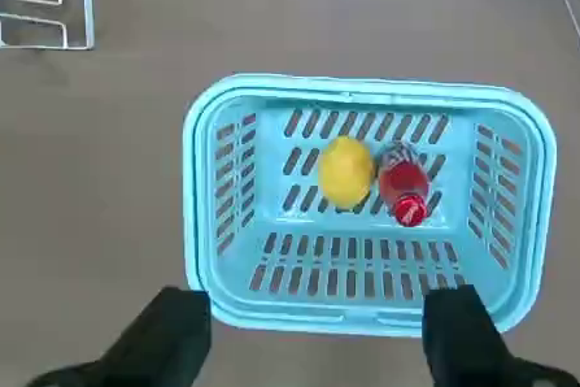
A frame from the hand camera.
<question>How far away from the viewer does the red drink bottle sit? Measure in cm.</question>
<answer>46 centimeters</answer>
<question>Please check if the blue basket's width goes beyond 50 centimeters.</question>
<answer>no</answer>
<question>Report the depth value at the blue basket. Measure in cm.</question>
<answer>42 centimeters</answer>
